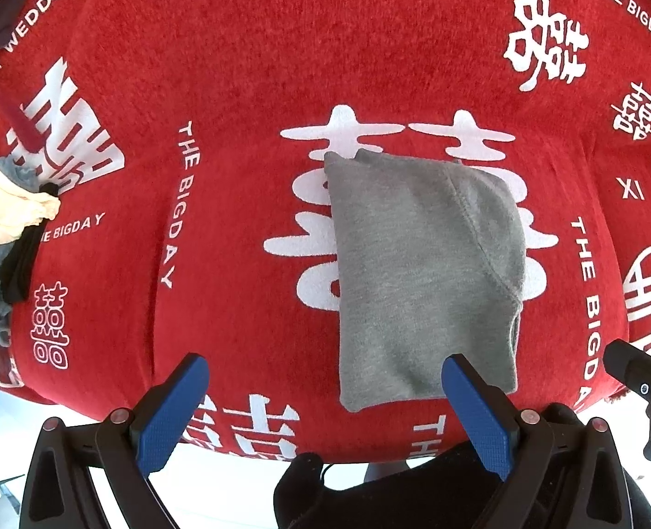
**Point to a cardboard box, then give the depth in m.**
no cardboard box in view

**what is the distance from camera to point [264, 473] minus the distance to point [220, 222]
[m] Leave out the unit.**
0.446

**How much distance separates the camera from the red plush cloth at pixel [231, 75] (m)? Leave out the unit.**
0.330

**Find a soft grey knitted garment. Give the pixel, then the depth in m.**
[419, 273], 0.273 m

